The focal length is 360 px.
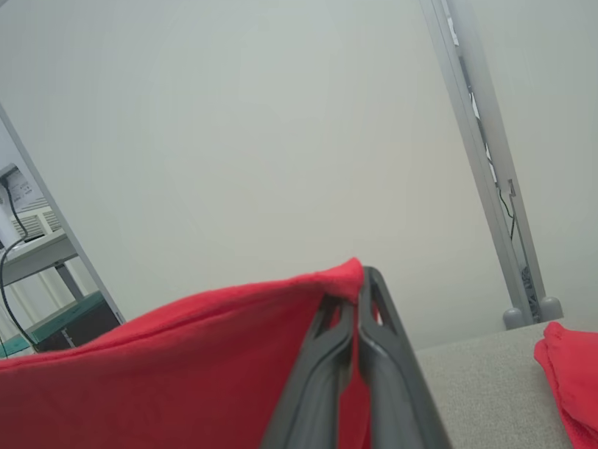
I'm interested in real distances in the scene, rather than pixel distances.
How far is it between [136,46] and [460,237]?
745 millimetres

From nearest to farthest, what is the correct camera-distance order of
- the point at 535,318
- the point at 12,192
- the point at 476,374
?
the point at 476,374
the point at 535,318
the point at 12,192

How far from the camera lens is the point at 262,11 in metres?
0.694

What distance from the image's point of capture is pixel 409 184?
0.685m

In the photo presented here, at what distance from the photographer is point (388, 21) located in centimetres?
62.7

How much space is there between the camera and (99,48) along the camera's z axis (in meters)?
0.820

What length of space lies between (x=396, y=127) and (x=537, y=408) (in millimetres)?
510

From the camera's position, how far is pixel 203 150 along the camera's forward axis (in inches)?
31.80

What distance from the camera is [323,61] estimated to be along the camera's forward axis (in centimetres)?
68.1

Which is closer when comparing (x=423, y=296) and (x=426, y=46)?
(x=426, y=46)

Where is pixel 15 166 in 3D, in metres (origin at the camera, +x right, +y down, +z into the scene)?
(-0.841, -0.171, 1.211)

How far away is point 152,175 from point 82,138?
18.6 cm

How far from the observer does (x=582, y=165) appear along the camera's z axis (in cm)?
57.6

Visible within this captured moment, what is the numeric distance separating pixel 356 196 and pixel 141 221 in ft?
1.692

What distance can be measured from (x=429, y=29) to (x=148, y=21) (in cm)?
53.6

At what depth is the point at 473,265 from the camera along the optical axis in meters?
0.683

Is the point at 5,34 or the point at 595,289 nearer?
the point at 595,289

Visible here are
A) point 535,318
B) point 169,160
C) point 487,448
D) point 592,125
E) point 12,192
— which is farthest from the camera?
point 12,192

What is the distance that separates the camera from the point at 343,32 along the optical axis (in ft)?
2.155

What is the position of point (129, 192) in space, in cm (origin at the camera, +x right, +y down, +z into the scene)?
(-38.2, -7.1, 89.7)

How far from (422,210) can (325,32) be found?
14.47 inches

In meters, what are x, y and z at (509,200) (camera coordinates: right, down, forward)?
(0.392, -0.045, 0.634)
